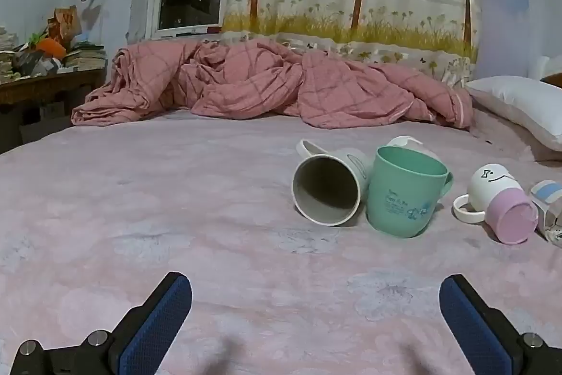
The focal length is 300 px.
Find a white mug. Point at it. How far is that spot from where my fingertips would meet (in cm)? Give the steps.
Where the fingertips would meet: at (313, 267), depth ≈ 13.1 cm
White mug: at (329, 186), depth ≈ 39.4 cm
Ahead = object depth − fingertip depth = 39.4 − 13.1 = 26.3 cm
Right of the fingertips ≈ 2.1 cm
Down from the fingertips ≈ -4.0 cm
Straight-line distance = √(ahead² + right² + down²) = √(26.3² + 2.1² + (-4.0)²) = 26.7 cm
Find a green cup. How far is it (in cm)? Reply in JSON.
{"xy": [409, 181], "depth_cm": 29.6}
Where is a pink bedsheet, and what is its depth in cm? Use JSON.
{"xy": [313, 368], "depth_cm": 15.0}
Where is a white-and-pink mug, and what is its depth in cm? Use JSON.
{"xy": [497, 201], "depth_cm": 31.0}
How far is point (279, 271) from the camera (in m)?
0.242
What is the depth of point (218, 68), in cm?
99.7
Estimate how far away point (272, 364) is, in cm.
14.9
